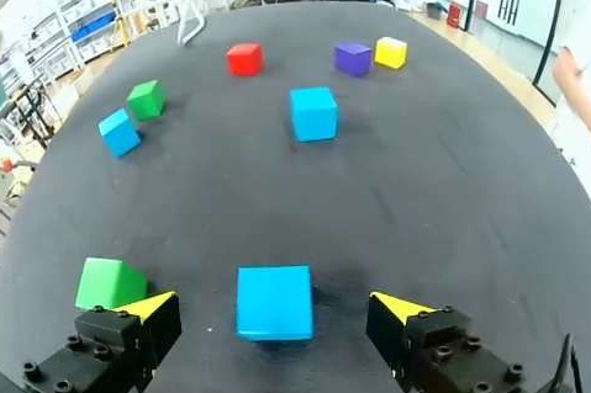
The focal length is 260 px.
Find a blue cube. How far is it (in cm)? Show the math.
Pixel: (273, 302)
Endpoints: (236, 304), (313, 302)
Apparent size = sqrt((313 - 236)^2 + (304 - 302)^2) = 77 px
Actual size ≈ 3.1 cm
Distance from the camera = focal length * actual size / apparent size = 260 * 3.1 / 77 = 10.5 cm
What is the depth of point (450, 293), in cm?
12.0
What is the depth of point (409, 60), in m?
0.282
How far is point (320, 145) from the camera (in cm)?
19.3
